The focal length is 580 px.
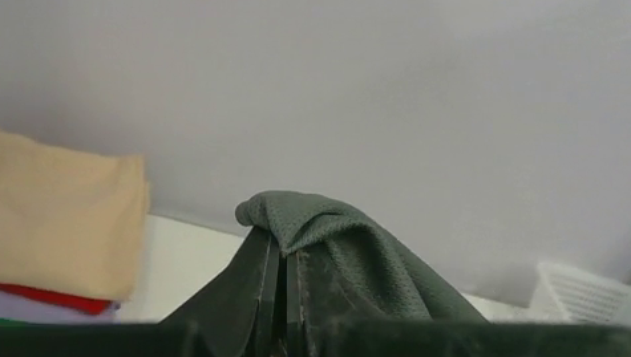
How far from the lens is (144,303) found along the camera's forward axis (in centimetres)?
70.7

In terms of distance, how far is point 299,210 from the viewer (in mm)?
142

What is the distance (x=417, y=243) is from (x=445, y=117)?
242mm

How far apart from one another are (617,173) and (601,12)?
29.1cm

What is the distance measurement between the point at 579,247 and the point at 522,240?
4.55 inches

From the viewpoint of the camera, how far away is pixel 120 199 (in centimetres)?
69.4

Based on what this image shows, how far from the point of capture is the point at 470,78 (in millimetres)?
813

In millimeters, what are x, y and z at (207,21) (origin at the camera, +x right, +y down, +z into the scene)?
(-137, -199, 718)

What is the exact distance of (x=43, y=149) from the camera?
705 millimetres

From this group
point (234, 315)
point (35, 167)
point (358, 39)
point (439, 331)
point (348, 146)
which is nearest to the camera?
point (439, 331)

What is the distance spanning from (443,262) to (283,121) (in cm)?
40.5

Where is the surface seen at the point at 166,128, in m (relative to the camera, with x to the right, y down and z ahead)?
(-0.210, -0.071, 0.797)

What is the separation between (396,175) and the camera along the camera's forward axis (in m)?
0.89

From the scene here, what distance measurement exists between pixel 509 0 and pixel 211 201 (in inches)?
19.98

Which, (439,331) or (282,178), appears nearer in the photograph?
(439,331)

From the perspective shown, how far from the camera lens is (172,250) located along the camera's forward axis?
797 mm

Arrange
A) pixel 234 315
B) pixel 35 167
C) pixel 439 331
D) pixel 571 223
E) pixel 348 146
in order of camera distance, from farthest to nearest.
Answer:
pixel 571 223 → pixel 348 146 → pixel 35 167 → pixel 234 315 → pixel 439 331

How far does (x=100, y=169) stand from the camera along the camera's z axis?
2.349 ft

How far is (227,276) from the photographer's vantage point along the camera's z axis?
10.5 cm

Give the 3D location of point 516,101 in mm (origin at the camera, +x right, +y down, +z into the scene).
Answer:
(291, -112, 844)

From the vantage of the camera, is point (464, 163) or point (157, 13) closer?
point (157, 13)

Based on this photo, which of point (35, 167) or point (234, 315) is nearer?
point (234, 315)

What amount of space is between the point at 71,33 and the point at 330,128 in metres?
0.37
